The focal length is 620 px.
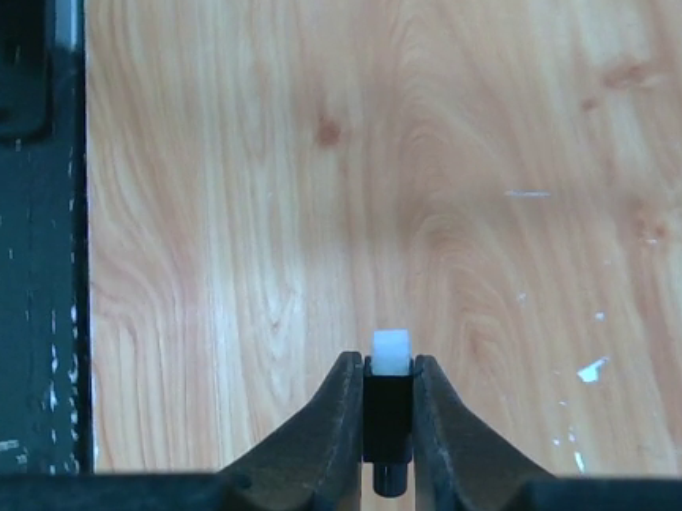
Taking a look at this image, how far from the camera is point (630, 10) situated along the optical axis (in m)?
0.345

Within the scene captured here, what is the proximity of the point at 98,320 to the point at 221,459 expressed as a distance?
0.271 ft

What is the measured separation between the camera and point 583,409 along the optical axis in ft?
0.902

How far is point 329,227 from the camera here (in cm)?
29.8

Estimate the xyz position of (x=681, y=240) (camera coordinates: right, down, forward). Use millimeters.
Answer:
(176, -8, 303)

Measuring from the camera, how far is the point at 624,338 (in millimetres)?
286

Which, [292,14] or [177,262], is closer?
[177,262]

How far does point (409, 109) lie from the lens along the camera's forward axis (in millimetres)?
319

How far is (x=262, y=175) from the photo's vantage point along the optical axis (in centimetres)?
30.5

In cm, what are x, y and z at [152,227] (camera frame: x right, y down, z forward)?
(-8.7, -1.2, 29.4)

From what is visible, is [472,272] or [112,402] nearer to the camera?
[112,402]

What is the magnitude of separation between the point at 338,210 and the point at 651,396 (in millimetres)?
175

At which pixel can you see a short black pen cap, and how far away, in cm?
(392, 409), 14.1 cm

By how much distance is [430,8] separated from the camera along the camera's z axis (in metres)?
0.338

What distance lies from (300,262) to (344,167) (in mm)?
53

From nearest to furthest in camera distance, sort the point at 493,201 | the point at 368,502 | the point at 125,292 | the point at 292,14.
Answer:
the point at 368,502 < the point at 125,292 < the point at 493,201 < the point at 292,14

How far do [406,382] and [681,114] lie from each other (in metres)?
0.275

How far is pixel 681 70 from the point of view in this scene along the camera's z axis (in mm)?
334
